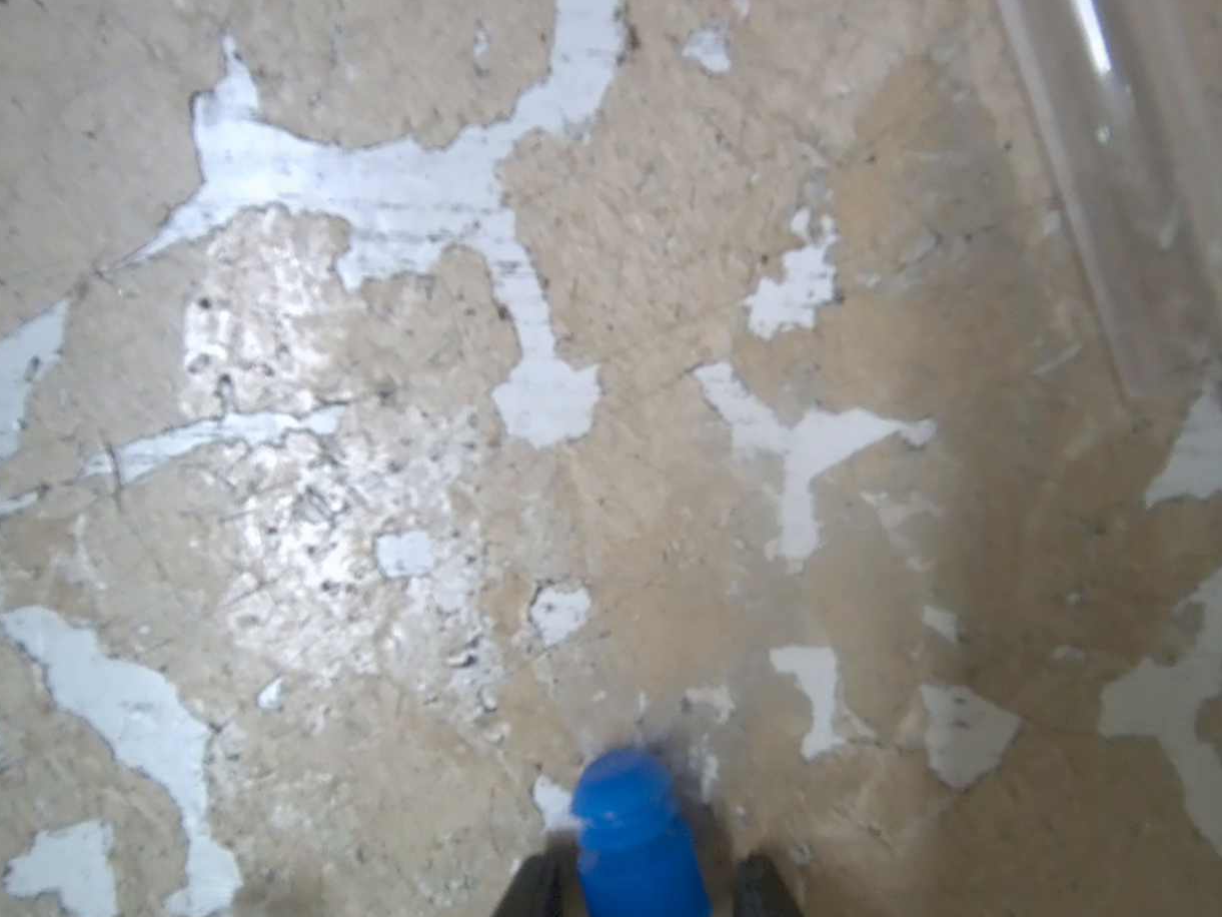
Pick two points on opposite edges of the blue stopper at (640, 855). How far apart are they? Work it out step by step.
Physical size ≈ 1.5 cm
Opposite edges: (578, 869), (694, 843)
Apparent size = √((694 − 578)² + (869 − 843)²) = 119 px
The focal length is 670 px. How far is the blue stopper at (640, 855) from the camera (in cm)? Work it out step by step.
Distance = focal length × physical size / apparent size = 670 × 1.5 / 119 = 8.4 cm
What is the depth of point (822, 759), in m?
0.096
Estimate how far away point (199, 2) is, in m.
0.082
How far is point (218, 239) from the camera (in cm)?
8.5
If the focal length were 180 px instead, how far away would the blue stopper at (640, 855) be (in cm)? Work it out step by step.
Distance = focal length × physical size / apparent size = 180 × 1.5 / 119 = 2.3 cm
